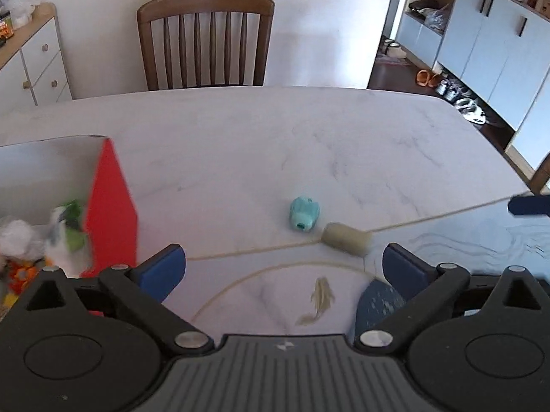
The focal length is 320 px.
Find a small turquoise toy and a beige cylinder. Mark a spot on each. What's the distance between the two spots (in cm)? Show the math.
Small turquoise toy: at (304, 213), depth ≈ 31.4 cm
Beige cylinder: at (347, 239), depth ≈ 30.1 cm
Gap across the image ≈ 4.8 cm
Depth gap = 31.4 − 30.1 = 1.3 cm
Distance = √(gap across the image² + depth gap²) = √(4.8² + 1.3²) = 5.0 cm
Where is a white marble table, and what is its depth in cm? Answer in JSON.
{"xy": [330, 144], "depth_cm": 43.1}
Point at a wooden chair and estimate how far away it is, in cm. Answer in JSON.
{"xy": [206, 1], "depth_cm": 90.4}
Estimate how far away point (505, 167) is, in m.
0.457
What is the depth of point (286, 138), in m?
0.428
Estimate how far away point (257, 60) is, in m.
1.087
